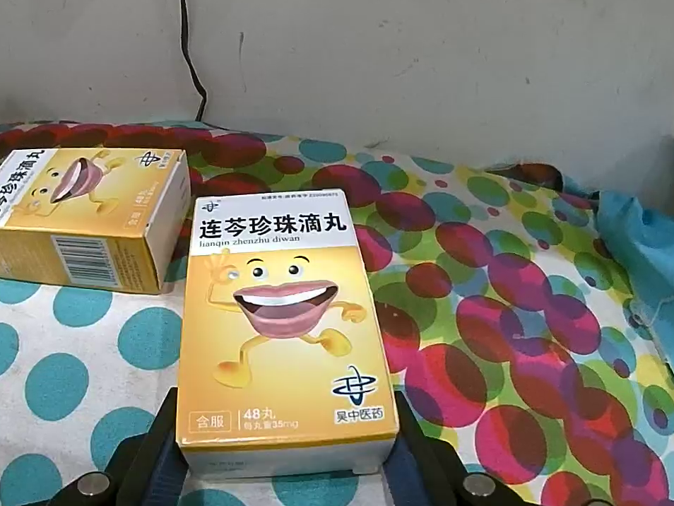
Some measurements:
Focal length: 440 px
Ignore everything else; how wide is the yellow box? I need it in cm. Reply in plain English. About 5.1cm, judging by the image.
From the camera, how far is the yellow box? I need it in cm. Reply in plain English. Its depth is about 11.0cm.
